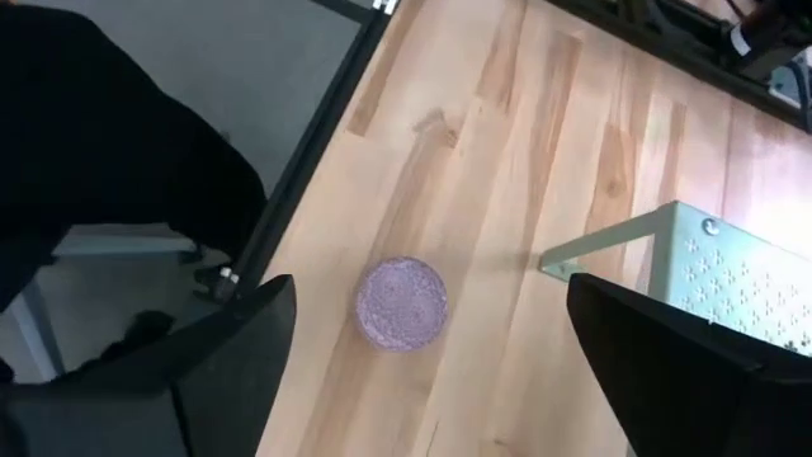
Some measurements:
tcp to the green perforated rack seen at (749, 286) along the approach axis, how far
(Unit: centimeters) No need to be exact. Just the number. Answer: 10
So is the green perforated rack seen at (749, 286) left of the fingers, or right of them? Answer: right
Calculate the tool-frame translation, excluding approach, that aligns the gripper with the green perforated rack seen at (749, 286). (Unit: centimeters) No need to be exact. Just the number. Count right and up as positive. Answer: 17, -5
